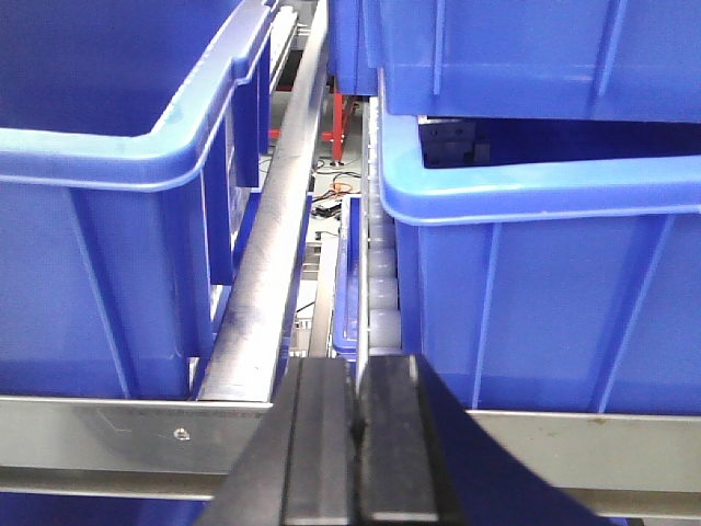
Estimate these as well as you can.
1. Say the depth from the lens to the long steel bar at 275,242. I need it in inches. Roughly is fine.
Approximately 16 inches.
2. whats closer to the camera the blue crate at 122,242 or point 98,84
The nearer one is the blue crate at 122,242.
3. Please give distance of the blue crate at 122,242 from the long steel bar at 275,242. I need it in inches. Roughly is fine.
Looks like 7 inches.
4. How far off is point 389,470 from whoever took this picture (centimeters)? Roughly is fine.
I'd say 8 centimeters.
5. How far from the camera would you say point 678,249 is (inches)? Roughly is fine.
That's 9 inches.
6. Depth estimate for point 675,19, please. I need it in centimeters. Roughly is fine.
The camera is 25 centimeters from point 675,19.
